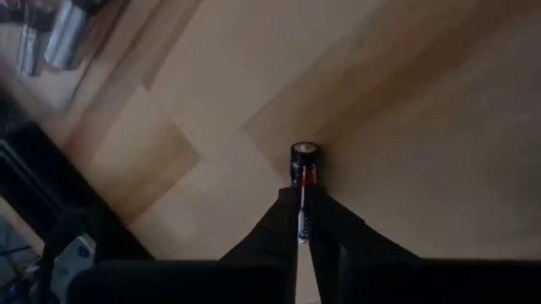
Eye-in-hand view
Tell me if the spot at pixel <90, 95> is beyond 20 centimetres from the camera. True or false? false
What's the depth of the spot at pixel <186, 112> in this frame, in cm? about 11.9 centimetres
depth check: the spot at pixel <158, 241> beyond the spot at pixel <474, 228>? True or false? true
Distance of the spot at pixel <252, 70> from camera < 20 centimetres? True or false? true
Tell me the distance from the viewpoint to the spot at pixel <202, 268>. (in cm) about 3.5 centimetres
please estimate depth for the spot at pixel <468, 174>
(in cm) about 8.4 centimetres
